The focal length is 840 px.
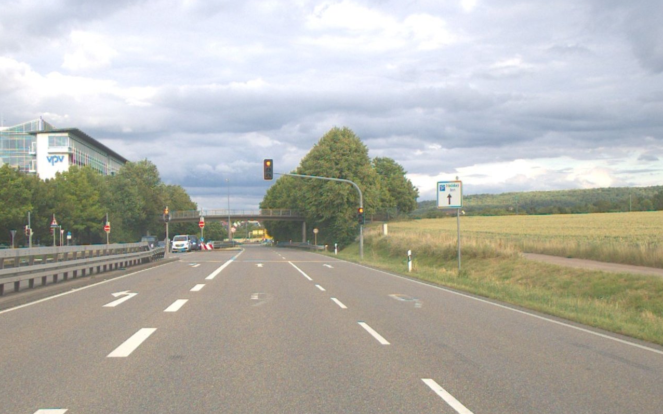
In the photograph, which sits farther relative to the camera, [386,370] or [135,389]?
[386,370]

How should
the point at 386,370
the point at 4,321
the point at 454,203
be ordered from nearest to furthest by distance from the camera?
1. the point at 386,370
2. the point at 4,321
3. the point at 454,203

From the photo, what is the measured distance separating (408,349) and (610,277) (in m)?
15.8

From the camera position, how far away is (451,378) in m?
9.09

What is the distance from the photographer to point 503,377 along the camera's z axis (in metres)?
9.23

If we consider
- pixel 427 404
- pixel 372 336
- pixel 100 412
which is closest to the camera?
pixel 100 412

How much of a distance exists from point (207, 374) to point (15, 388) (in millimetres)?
2011

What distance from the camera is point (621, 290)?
23.2 m

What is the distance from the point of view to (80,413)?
22.9 ft

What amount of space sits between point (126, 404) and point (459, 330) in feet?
24.8

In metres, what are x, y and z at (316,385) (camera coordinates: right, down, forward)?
(-0.15, 1.74, 8.55)

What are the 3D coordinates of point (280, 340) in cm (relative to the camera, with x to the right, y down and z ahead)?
(-74, 185, 1215)

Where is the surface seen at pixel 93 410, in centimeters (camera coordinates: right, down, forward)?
(-206, 168, 711)

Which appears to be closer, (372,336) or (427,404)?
(427,404)

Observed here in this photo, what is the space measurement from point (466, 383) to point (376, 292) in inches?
561

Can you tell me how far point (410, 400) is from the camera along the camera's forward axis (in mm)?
7778

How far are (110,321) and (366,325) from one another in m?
4.50

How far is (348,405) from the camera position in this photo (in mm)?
7475

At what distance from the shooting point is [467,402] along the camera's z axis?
7.78 m

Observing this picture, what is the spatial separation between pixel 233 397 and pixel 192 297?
499 inches

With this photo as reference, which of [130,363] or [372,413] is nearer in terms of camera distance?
[372,413]

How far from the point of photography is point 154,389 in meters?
8.14

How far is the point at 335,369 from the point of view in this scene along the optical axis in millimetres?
9580
